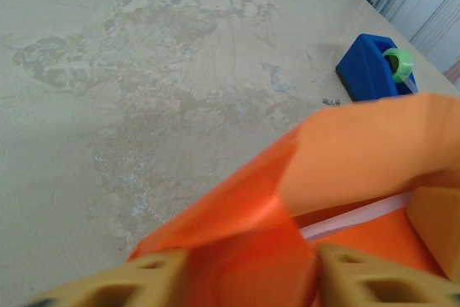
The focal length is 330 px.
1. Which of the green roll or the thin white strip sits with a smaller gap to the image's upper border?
The green roll.
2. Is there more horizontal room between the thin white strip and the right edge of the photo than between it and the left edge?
No.
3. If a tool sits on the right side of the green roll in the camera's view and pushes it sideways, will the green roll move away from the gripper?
No.
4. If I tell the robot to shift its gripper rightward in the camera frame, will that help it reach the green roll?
Yes.
